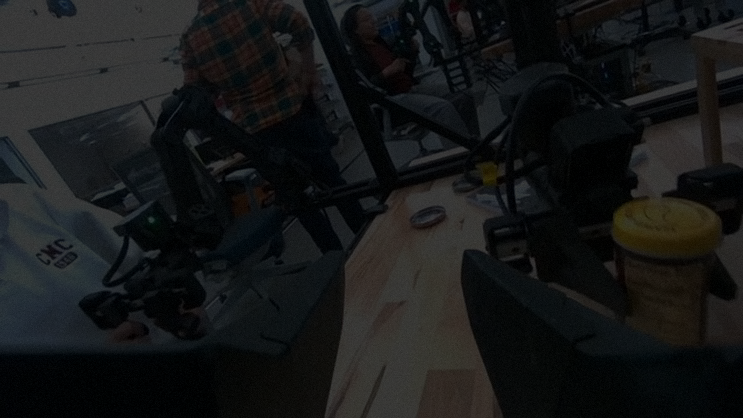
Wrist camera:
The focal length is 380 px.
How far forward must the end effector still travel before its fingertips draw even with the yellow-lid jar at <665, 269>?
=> Around 8.1 cm
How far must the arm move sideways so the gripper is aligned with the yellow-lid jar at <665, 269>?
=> 14.9 cm right
